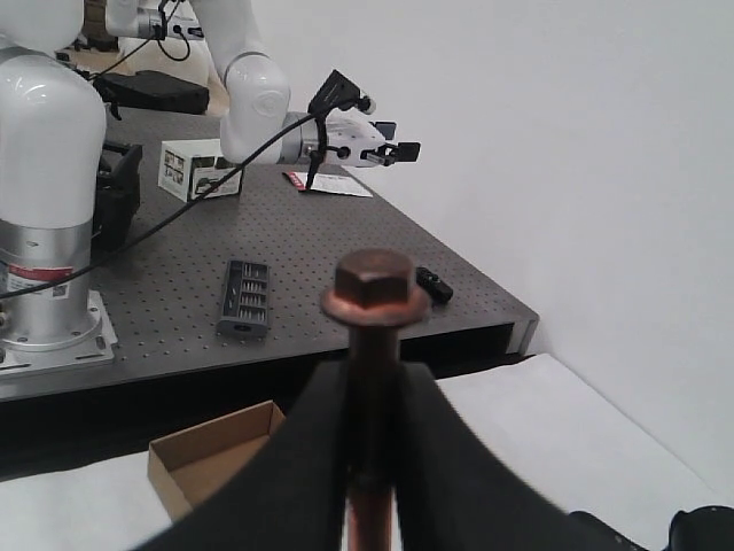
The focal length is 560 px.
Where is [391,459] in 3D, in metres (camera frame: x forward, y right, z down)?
(0.108, 0.005, 0.040)

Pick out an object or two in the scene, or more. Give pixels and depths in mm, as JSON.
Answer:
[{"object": "copper bolt", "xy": [374, 301], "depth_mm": 96}]

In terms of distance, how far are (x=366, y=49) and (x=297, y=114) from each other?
0.731 m

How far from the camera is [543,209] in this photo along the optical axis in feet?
3.396

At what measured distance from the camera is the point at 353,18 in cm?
148.3

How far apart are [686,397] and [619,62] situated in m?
0.516

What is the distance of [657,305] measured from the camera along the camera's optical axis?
2.845 feet

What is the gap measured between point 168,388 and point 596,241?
2.292ft

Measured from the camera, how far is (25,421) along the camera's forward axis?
1.981ft

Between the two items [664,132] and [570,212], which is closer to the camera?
[664,132]

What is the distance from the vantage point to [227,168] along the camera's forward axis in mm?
1162

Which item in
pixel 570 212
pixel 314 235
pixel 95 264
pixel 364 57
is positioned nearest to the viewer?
pixel 95 264

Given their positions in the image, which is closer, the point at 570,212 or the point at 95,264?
the point at 95,264

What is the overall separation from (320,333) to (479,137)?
55.6cm

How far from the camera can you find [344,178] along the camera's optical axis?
1.509 meters

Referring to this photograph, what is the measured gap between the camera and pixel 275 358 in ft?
2.498

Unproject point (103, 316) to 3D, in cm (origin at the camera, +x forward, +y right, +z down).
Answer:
(74.5, -34.5, 8.5)

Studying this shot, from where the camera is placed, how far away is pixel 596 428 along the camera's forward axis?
2.843 feet
